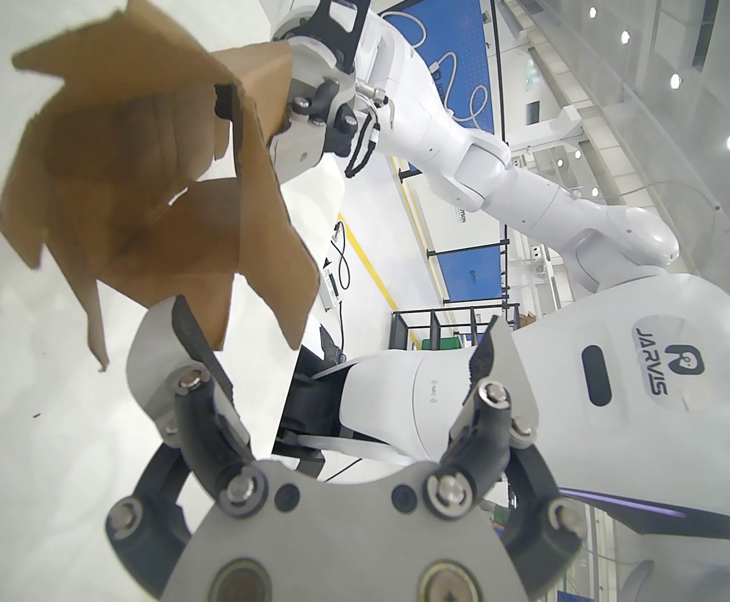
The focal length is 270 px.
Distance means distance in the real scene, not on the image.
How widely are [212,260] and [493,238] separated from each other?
4125mm

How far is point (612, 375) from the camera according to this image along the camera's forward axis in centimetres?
27.5

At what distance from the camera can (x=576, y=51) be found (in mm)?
3936

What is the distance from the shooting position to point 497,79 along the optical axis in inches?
90.63

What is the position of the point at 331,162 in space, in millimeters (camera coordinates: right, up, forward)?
(-42, 332, 627)

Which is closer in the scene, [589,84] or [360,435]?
[360,435]

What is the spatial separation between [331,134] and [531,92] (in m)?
5.927

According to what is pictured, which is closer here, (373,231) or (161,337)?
(161,337)

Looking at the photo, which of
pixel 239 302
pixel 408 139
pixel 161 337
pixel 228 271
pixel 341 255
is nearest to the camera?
pixel 161 337

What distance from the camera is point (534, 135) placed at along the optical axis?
4.140 meters

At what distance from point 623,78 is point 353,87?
5.858 metres

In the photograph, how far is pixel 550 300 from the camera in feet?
14.217

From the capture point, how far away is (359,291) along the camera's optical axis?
2.075 metres

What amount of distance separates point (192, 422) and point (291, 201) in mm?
459

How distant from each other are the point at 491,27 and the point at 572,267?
2819 millimetres

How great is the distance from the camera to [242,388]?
0.351 meters

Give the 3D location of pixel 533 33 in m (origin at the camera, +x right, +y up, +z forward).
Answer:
(3.080, 4.546, 4.104)

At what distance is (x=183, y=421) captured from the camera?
0.072 metres

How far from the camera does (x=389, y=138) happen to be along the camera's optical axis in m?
0.298

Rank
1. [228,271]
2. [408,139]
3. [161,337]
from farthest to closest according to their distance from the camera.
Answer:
[408,139]
[228,271]
[161,337]

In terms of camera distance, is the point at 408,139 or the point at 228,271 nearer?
the point at 228,271

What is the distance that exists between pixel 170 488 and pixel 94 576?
9.75 inches

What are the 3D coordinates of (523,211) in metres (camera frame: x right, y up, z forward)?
(0.258, 0.139, 0.394)
